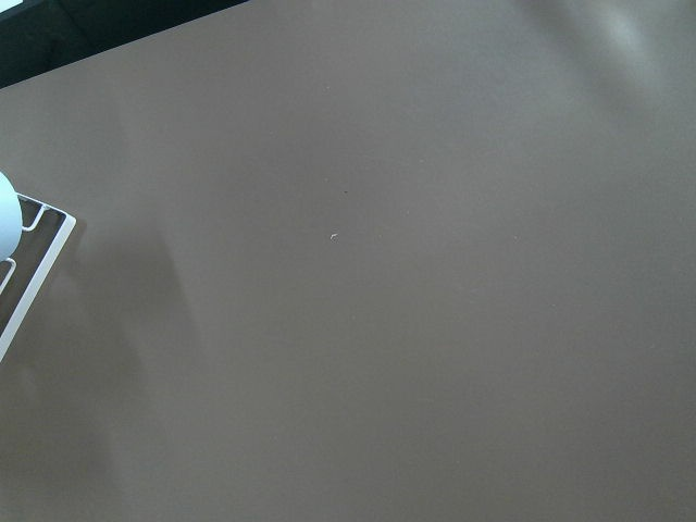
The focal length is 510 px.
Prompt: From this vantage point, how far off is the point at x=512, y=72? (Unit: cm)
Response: 49.7 cm

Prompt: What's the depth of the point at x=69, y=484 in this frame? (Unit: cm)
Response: 40.8 cm

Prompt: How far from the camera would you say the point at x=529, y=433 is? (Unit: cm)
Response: 41.2 cm

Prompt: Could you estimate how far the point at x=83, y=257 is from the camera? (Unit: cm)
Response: 45.7 cm

